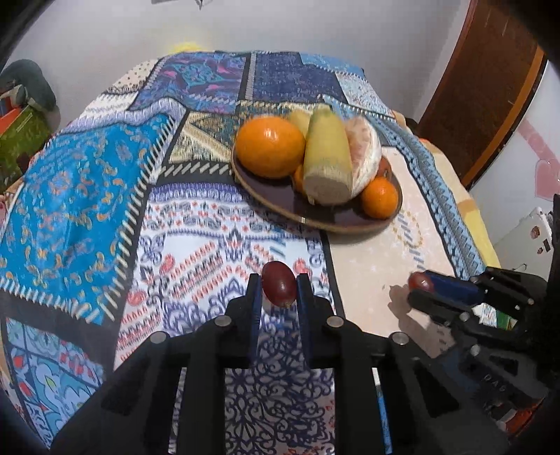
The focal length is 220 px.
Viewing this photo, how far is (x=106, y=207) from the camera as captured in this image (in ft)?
0.530

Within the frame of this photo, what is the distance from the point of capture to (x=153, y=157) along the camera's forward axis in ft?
0.651

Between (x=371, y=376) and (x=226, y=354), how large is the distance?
51 millimetres

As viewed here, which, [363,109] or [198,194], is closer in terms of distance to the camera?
[198,194]

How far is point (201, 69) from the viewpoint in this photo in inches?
13.04

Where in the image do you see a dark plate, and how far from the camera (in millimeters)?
(335, 217), 189 millimeters

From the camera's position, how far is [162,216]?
0.563 feet

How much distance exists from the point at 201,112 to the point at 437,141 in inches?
84.08

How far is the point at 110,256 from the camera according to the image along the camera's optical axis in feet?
0.457

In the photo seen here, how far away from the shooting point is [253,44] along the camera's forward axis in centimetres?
88.9

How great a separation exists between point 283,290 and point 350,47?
1.592 m

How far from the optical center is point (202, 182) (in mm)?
196

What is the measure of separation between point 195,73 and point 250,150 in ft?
1.004

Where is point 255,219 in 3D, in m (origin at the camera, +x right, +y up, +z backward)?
(-0.022, 0.006, -0.187)

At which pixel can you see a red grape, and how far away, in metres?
(279, 282), 0.123 metres

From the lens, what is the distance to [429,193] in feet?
0.837

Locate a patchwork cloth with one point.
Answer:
(88, 196)

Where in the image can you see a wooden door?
[483,88]

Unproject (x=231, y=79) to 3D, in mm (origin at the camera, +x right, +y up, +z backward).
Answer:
(-98, 291, -349)

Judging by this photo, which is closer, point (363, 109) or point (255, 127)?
point (255, 127)

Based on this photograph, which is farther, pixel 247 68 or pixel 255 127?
pixel 247 68
